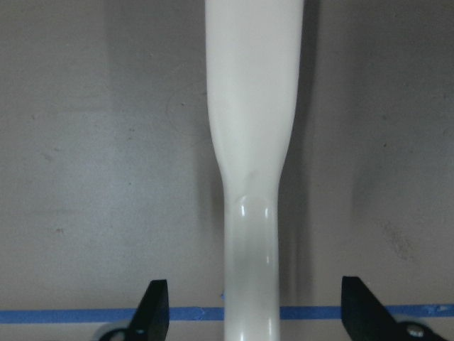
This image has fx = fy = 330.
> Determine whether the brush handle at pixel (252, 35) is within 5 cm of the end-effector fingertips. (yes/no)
No.
